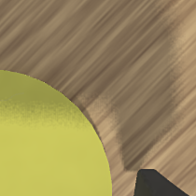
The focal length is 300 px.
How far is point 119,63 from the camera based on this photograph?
12.6cm

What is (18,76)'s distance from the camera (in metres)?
0.116

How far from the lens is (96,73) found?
4.93 inches

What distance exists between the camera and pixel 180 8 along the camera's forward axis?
0.128 m

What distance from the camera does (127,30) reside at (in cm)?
12.6

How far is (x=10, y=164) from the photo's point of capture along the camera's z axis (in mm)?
119
